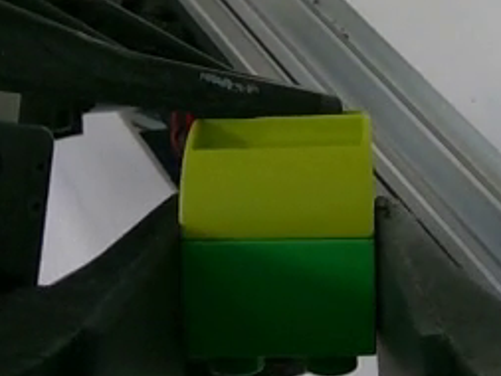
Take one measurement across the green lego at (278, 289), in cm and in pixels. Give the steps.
True size: about 1.9 cm
Edge pixels: (278, 242), (280, 357)
Apparent size = sqrt((280 - 278)^2 + (357 - 242)^2) = 115 px
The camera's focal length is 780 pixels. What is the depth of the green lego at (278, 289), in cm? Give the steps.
Depth = focal length * true size / apparent size = 780 * 1.9 / 115 = 12.9 cm
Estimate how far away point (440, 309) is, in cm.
8.9
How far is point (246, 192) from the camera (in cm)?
12.7
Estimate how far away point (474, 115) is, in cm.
33.2
